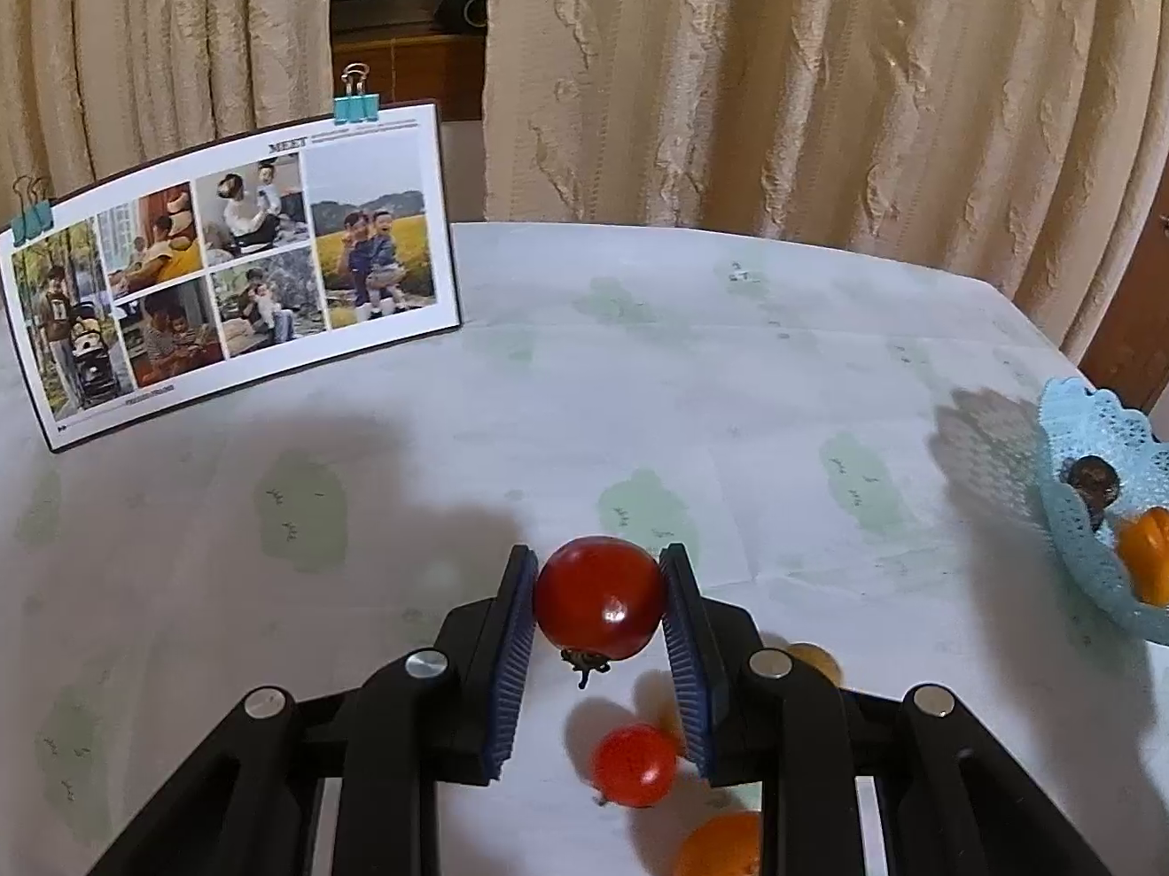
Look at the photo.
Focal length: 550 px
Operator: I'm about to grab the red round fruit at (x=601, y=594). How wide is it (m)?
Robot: 0.030 m
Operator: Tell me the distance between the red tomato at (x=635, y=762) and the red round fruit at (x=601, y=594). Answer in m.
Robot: 0.071 m
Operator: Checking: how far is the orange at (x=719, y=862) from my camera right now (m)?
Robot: 0.111 m
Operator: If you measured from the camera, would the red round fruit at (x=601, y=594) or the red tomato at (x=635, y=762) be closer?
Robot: the red round fruit
